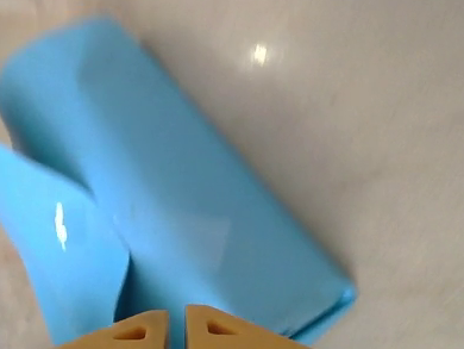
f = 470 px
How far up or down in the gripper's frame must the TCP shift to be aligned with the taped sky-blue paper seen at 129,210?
3.4 centimetres down

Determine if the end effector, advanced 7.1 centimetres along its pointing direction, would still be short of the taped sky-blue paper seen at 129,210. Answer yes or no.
yes

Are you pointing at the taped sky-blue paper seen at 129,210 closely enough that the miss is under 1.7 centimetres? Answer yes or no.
no

